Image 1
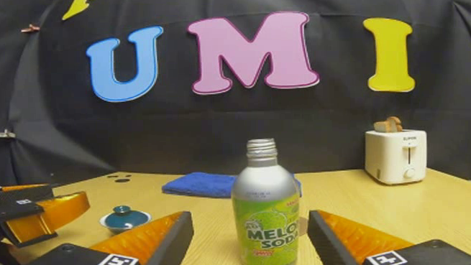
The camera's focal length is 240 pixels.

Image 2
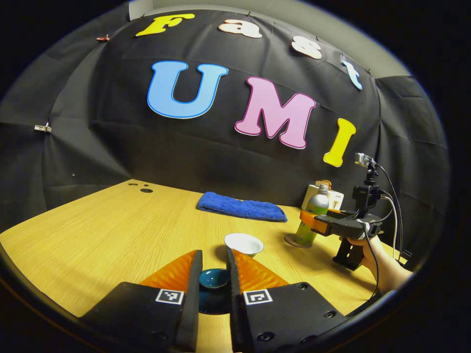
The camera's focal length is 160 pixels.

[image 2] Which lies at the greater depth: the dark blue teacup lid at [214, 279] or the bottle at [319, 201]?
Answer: bottle
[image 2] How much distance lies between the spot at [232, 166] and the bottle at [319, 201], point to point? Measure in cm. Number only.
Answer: 41.7
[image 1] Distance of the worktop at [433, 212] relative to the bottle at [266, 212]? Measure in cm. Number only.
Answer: 34.9
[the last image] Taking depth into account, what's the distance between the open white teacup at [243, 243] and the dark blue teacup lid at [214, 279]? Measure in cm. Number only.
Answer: 21.9
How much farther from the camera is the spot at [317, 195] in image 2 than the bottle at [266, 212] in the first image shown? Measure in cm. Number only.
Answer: 18.8
